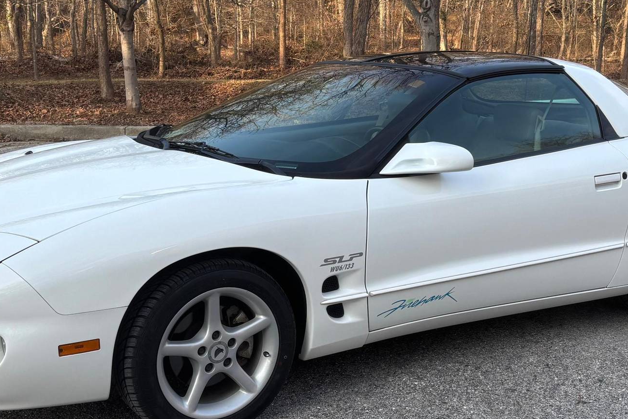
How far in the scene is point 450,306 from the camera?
124 inches

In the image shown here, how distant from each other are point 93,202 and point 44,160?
96cm

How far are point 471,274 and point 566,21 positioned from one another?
29836 millimetres

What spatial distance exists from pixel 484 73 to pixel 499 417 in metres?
1.55

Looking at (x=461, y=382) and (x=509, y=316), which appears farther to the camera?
(x=509, y=316)

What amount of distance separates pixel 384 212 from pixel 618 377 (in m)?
1.32

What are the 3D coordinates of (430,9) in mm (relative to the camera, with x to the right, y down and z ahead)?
(1582, -2703, 9900)

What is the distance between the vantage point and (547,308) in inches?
148

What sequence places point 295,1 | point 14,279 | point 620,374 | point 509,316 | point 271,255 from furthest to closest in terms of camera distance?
1. point 295,1
2. point 509,316
3. point 620,374
4. point 271,255
5. point 14,279

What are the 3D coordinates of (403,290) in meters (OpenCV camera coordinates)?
(0.37, 0.33, 2.97)

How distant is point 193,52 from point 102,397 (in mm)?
25276

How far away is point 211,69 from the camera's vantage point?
72.7 feet

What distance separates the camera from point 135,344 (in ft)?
8.04

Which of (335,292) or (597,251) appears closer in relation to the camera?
(335,292)

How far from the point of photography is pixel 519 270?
10.7 feet

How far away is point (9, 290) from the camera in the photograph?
228cm

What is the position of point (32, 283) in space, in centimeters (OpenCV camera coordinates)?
(-90, 24, 230)

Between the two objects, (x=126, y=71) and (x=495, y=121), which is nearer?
(x=495, y=121)

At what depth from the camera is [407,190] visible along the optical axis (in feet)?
9.71

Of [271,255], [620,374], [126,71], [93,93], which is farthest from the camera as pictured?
[93,93]

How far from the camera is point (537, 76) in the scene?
3.61m

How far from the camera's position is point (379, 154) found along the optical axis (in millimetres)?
3007

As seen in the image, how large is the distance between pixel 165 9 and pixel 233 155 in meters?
28.8
